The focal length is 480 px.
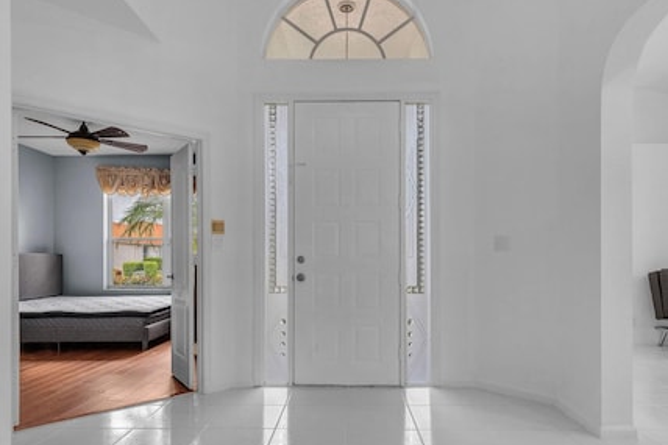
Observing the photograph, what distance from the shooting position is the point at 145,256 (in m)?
7.75

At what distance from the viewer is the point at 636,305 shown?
577 cm

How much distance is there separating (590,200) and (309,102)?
2314 mm

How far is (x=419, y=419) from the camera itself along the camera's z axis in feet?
10.2

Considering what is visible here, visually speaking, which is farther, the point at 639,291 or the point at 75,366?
the point at 639,291

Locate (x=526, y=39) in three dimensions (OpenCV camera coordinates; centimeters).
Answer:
(146, -136, 371)

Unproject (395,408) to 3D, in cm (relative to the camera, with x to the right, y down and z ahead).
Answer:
(45, 135, 336)

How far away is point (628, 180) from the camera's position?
9.50ft

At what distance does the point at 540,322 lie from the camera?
3.50 m

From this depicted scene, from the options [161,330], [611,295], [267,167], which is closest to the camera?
[611,295]

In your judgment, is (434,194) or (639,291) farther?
(639,291)

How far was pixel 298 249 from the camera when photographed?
4.09m

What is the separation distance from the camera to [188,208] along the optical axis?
4.06 meters

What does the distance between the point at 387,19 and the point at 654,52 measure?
311cm

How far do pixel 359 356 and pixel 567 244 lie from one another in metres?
1.85

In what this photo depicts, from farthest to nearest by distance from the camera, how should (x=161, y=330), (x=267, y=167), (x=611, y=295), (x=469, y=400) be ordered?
1. (x=161, y=330)
2. (x=267, y=167)
3. (x=469, y=400)
4. (x=611, y=295)

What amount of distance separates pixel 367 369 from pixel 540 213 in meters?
1.86

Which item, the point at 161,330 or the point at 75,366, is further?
the point at 161,330

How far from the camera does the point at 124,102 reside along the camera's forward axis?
354cm

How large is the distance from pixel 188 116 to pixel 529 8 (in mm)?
2718

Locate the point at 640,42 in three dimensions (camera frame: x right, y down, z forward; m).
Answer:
(1.76, -1.02, 2.80)

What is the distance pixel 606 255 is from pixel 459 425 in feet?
4.59

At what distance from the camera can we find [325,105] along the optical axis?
4.14 meters
